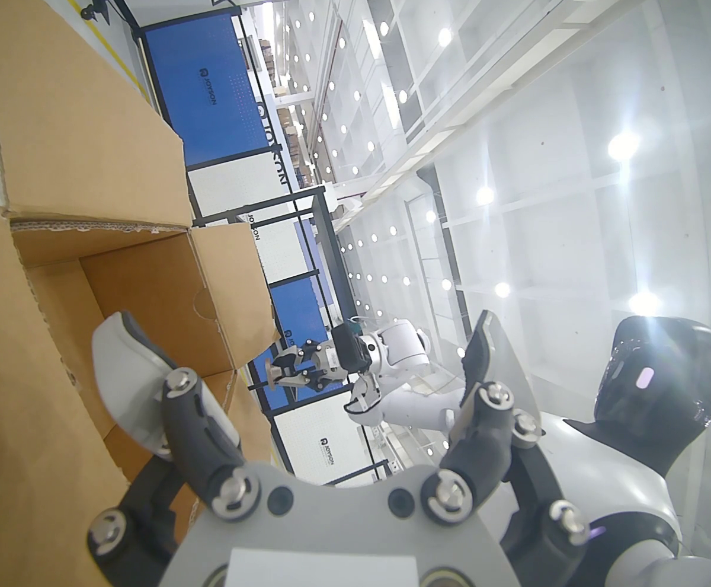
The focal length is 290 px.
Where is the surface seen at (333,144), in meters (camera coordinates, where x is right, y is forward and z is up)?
(-0.604, 7.724, 4.051)

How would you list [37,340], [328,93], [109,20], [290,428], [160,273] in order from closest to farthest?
[37,340] < [160,273] < [109,20] < [290,428] < [328,93]

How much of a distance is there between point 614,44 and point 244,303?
16.783ft

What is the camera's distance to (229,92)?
273.0cm

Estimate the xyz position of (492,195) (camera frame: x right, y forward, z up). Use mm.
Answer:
(2438, 5131, 1743)

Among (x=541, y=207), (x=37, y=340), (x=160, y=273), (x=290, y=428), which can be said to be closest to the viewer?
(x=37, y=340)

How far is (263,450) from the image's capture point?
388 millimetres

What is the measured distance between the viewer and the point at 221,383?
1.317 ft

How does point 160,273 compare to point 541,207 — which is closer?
point 160,273

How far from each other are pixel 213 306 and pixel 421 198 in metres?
6.77

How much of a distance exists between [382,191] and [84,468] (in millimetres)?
7817

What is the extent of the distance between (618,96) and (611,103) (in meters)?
0.10

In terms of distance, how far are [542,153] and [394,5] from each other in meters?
3.80

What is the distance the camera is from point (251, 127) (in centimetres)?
279.9

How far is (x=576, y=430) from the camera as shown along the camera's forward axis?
0.45 metres

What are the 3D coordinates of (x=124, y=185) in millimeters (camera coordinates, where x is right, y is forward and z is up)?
(-182, 209, 86)

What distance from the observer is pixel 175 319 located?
0.40 meters

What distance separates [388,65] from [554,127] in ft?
11.75

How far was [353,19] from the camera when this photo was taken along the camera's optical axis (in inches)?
217.03

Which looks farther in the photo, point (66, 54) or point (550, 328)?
point (550, 328)

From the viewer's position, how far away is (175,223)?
12.63 inches

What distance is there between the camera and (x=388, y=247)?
783.0 cm

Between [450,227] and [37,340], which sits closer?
[37,340]
